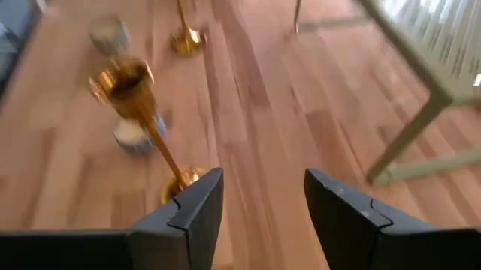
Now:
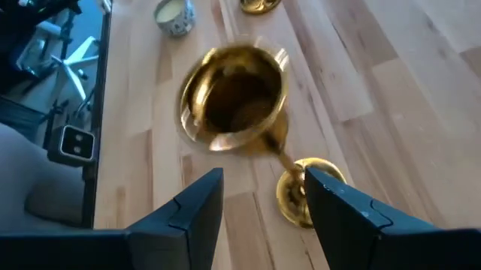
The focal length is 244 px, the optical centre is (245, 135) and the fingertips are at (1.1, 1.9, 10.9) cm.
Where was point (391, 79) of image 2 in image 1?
[262, 122]
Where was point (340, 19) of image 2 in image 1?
[240, 73]
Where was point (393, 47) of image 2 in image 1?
[268, 101]
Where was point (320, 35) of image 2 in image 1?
[224, 81]
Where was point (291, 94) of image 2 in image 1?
[192, 118]
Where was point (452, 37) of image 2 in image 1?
[303, 102]
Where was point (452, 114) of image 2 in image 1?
[293, 152]
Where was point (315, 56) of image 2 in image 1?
[216, 95]
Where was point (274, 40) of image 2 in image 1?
[190, 77]
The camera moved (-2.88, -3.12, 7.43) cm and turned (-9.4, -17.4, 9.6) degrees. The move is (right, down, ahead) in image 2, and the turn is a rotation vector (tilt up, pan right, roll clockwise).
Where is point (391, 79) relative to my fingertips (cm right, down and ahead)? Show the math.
In image 1: (262, 122)
Lens distortion: small
Without the rotation = (262, 122) rotated by (9.4, 17.4, -9.6) degrees = (335, 69)
Disparity in x = 335 − 391 = -56 px
Pixels from centre = 335 − 245 = 90 px
Depth = (focal length × move right − pixels from centre × move ahead) ÷ disparity = (244 × (-2.88) − 90 × 7.43) ÷ (-56) = (-702.72 − 668.7) ÷ (-56) = -1371.42 ÷ (-56) = 24.5 cm
Right of the camera = (x − centre x) × depth ÷ focal length = (391 − 245) × 24.5 ÷ 244 = 14.7 cm
Down from the camera = (y − centre y) × depth ÷ focal length = (79 − 135) × 24.5 ÷ 244 = -5.6 cm
Offset = (right, down, depth) − fingertips = (14.7, -5.6, 24.5) − (1.1, 1.9, 10.9) = (13.6, -7.5, 13.6) cm
Between the fingers? no
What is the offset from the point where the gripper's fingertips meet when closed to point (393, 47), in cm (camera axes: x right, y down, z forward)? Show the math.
In image 1: (268, 101)
Lens distortion: small
Without the rotation = (268, 101) rotated by (9.4, 17.4, -9.6) degrees = (339, 44)
Disparity in x = 339 − 393 = -54 px
Pixels from centre = 339 − 245 = 94 px
Depth = (focal length × move right − pixels from centre × move ahead) ÷ disparity = (244 × (-2.88) − 94 × 7.43) ÷ (-54) = (-702.72 − 698.42) ÷ (-54) = -1401.14 ÷ (-54) = 25.9 cm
Right of the camera ≈ 15.9 cm
Down from the camera ≈ -9.4 cm
Offset = (right, down, depth) − fingertips = (15.9, -9.4, 25.9) − (1.1, 1.9, 10.9) = (14.8, -11.3, 15.0) cm
Between the fingers? no
